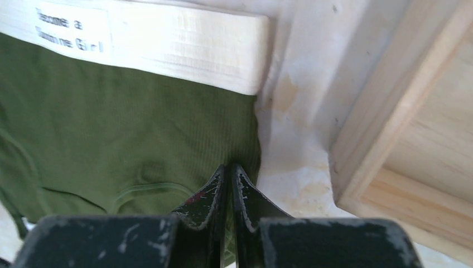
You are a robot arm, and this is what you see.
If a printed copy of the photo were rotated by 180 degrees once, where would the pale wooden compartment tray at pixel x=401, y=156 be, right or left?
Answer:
Left
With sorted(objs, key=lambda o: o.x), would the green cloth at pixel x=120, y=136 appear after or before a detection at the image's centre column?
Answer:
Before
